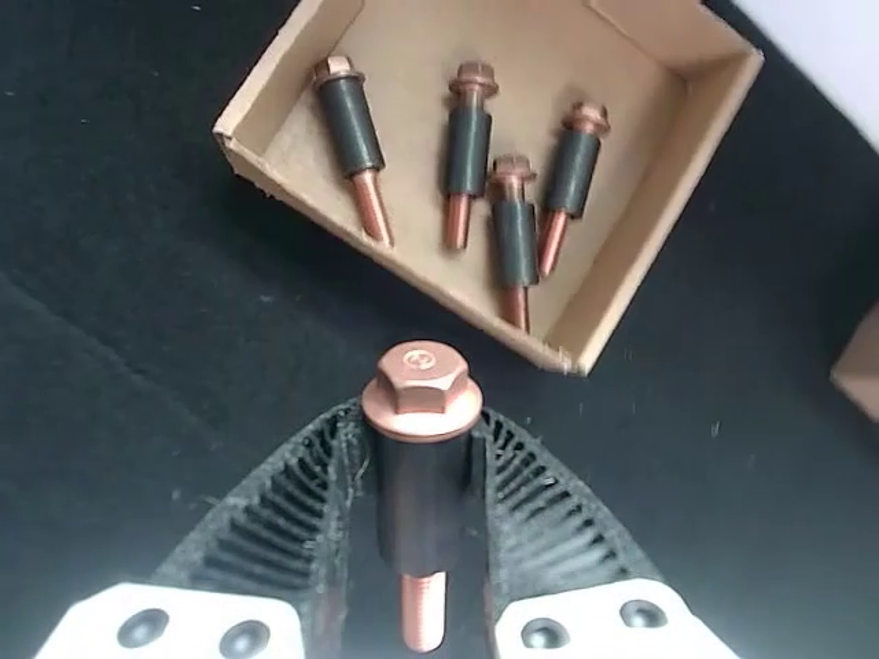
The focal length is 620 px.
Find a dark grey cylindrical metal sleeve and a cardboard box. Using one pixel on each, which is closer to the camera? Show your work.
Dark grey cylindrical metal sleeve: pixel (344, 96), depth ~ 25.7 cm
Cardboard box: pixel (669, 69), depth ~ 29.4 cm
Depths: 25.7 < 29.4
Answer: dark grey cylindrical metal sleeve
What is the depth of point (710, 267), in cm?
30.5
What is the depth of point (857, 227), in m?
0.32
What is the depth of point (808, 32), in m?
0.29
